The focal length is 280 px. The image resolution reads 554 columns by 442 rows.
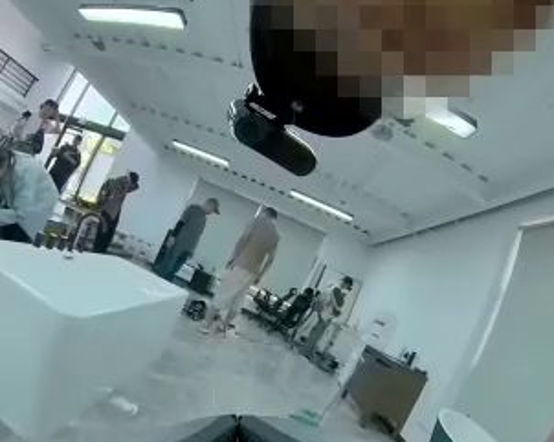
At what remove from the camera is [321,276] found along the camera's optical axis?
5215 mm

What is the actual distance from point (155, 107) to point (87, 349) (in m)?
4.73

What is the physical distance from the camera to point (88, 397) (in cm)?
91.0

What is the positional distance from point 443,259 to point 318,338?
244.4cm

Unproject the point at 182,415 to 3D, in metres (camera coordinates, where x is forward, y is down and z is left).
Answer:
(1.291, 1.125, 0.533)

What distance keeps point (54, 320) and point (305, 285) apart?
4972 mm

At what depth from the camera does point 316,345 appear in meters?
4.70

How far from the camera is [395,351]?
3.40m

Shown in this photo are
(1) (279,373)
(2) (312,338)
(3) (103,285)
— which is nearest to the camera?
(3) (103,285)

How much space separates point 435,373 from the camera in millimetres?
2502

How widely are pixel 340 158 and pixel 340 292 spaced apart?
208.3 centimetres

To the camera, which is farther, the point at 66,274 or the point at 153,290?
the point at 153,290

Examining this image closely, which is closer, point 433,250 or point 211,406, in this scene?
point 211,406

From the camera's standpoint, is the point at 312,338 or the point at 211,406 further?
the point at 312,338

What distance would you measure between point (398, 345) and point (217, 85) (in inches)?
161.68

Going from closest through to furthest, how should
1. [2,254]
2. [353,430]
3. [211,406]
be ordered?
1. [2,254]
2. [211,406]
3. [353,430]

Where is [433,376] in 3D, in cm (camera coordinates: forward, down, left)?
(249.6, 155.1, -172.7)

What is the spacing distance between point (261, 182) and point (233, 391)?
14.225 ft

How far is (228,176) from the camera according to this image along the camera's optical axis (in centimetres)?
552.1

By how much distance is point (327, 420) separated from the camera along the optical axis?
7.130 feet

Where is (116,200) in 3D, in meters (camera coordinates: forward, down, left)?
(3.884, -0.394, 2.433)

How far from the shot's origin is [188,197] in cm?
544.7

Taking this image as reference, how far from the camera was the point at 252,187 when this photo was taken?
5508 mm
